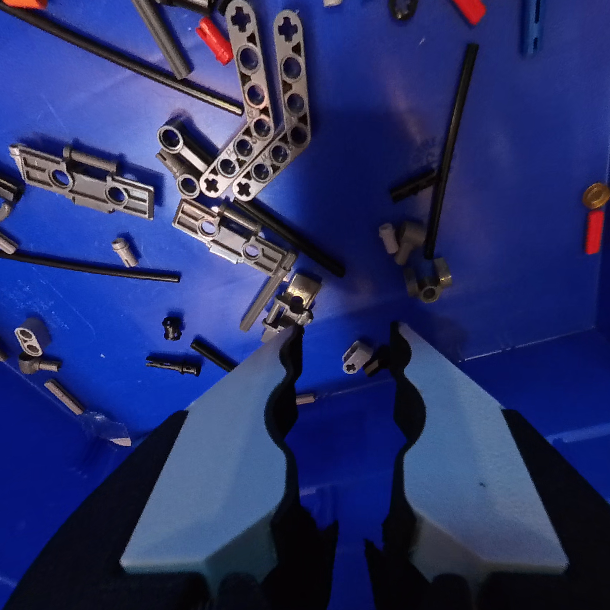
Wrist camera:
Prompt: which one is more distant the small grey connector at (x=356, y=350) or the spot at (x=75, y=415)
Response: The spot at (x=75, y=415).

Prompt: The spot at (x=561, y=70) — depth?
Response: ~12.1 centimeters.

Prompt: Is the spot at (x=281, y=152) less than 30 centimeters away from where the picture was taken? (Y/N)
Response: Y.

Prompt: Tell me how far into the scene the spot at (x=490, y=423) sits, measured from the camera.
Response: ~8.2 centimeters.

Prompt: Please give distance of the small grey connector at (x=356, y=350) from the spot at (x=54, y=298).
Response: ~12.7 centimeters.

